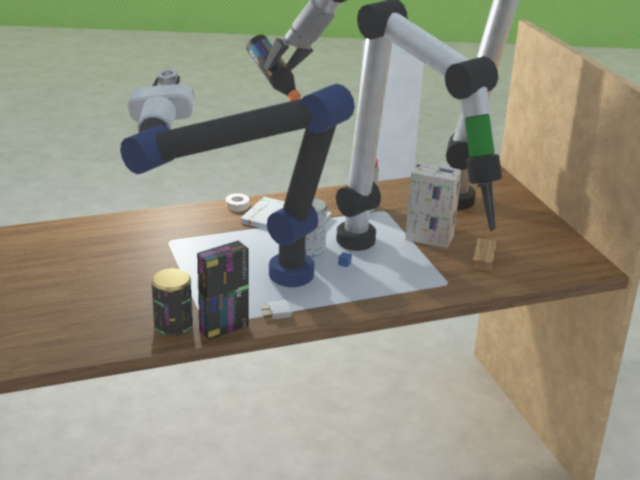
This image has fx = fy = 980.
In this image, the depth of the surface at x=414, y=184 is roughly 2.1 metres.
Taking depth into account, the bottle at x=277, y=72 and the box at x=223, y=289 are 0.7 metres apart.
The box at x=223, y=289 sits 1.8 metres from the camera.
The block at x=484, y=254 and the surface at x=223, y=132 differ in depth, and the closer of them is the surface at x=223, y=132.
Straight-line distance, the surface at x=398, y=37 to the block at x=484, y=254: 0.5 metres.
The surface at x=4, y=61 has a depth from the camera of 4.9 metres.
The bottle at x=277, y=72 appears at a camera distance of 2.3 metres.
